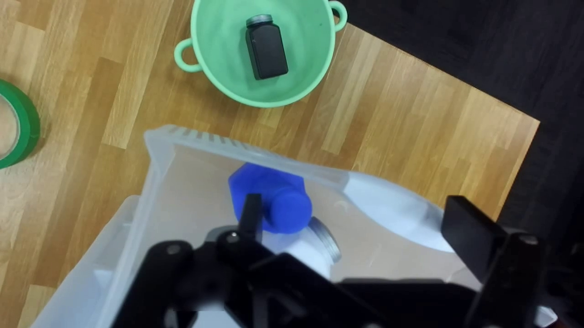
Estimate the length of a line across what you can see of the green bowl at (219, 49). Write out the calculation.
Physical span ≈ 17.3 cm
Edges: (174, 54), (333, 54)
Span in pixels = 333 - 174 = 159 px
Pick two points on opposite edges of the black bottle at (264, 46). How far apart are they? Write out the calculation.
Physical span ≈ 4.0 cm
Edges: (248, 50), (282, 42)
Span in pixels = sqrt((282 - 248)^2 + (50 - 42)^2) = 35 px
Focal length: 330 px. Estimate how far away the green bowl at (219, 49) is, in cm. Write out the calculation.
Distance = focal length * physical span / span in pixels = 330 * 17.3 / 159 = 35.9 cm
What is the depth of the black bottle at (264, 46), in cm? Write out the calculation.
Distance = focal length * physical span / span in pixels = 330 * 4.0 / 35 = 37.7 cm
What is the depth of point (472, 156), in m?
0.53
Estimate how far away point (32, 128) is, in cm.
35.2
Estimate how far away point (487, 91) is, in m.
1.46
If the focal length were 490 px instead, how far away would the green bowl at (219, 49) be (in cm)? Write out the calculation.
Distance = focal length * physical span / span in pixels = 490 * 17.3 / 159 = 53.3 cm
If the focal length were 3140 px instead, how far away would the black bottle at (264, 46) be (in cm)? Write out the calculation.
Distance = focal length * physical span / span in pixels = 3140 * 4.0 / 35 = 358.9 cm
